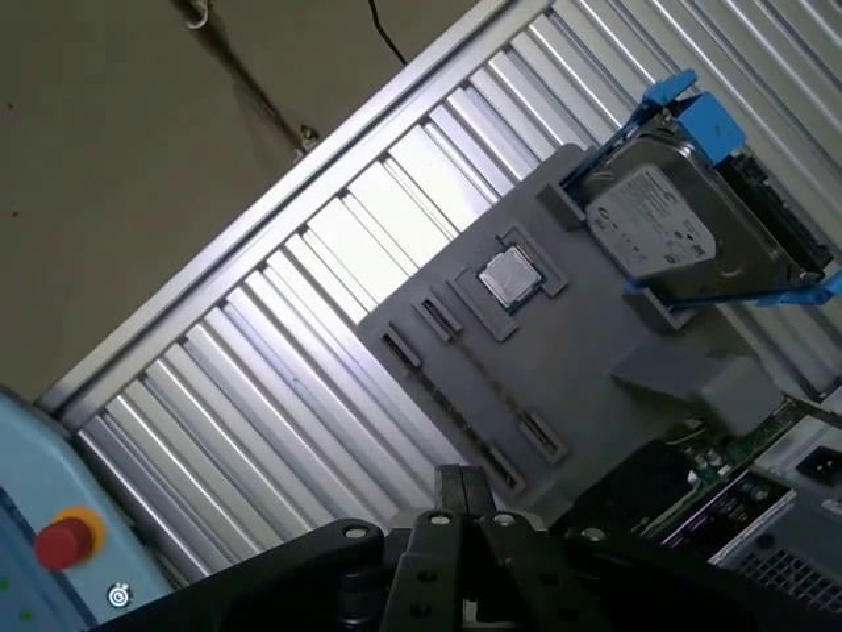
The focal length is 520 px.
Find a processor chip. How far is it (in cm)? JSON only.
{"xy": [509, 275], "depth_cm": 35.6}
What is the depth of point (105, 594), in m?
0.339
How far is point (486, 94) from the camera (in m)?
0.373
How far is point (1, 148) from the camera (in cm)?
116.3
